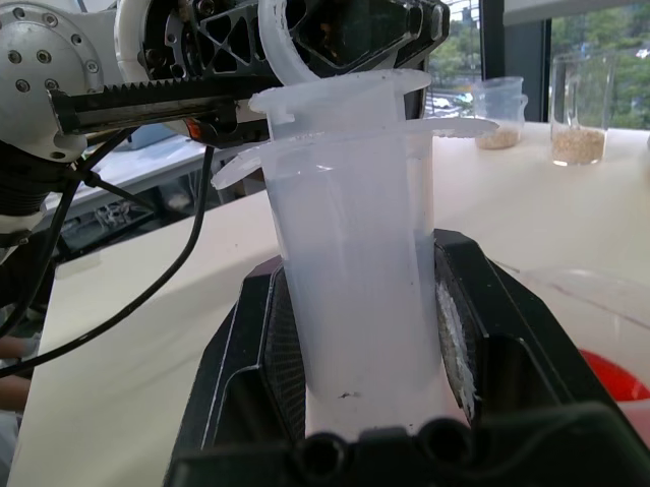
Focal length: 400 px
The range from the camera to pixel (291, 170) is 75 mm.
The real-world distance between pixel (291, 170) and pixel (510, 19) is approximately 903 mm.
Of the two, pixel (390, 148) and pixel (180, 100), the farther is pixel (180, 100).
In this image, the depth of pixel (510, 19) is roughly 783 mm.
Pixel (180, 100) and pixel (423, 146) are 62 mm apart.
Pixel (423, 146) appears at a camera distance of 75 mm.
